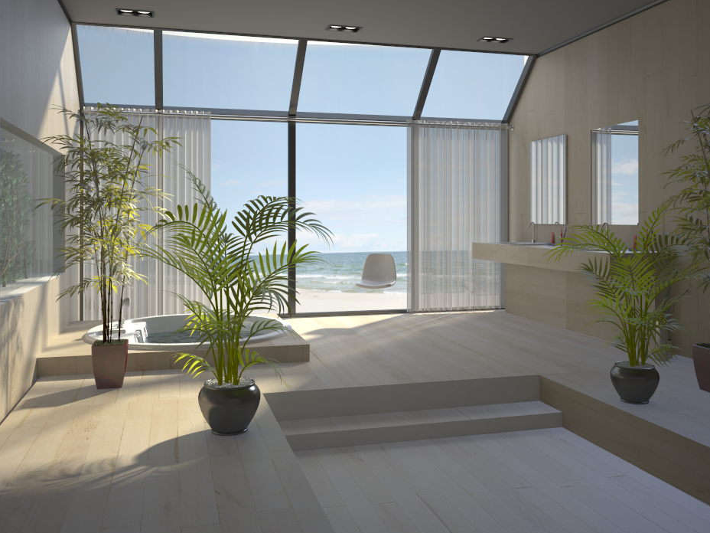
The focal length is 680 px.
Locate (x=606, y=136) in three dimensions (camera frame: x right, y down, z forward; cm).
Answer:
(222, -115, 592)

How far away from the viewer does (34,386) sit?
13.9 ft

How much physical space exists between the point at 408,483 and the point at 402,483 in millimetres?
30

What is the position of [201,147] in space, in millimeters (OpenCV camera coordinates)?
(-1524, -1181, 6656)

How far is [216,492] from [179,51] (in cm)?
1547

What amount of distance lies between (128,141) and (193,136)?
0.62 meters

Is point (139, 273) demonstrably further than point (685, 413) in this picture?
Yes

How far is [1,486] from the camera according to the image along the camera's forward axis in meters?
2.69

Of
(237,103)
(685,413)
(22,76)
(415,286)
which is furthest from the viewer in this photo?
(237,103)

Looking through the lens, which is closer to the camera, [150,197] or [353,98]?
[150,197]

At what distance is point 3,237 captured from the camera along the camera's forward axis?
3.75 m

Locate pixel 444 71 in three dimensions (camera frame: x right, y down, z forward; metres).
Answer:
(2.32, -5.06, 17.30)

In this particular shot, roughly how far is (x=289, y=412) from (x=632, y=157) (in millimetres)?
3558

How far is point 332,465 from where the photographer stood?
3649 mm

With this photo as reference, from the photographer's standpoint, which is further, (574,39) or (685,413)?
(574,39)

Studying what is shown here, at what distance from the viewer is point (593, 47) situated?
6.04 m

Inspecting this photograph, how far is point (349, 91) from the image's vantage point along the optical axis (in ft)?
56.8

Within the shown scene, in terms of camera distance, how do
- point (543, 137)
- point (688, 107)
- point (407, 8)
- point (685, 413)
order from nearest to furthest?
point (685, 413) → point (688, 107) → point (407, 8) → point (543, 137)

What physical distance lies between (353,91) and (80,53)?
21.7 feet

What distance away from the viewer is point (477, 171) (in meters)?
7.49

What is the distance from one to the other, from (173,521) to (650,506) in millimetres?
2110

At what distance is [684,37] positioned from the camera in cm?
496

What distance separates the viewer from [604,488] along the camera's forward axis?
3347 millimetres
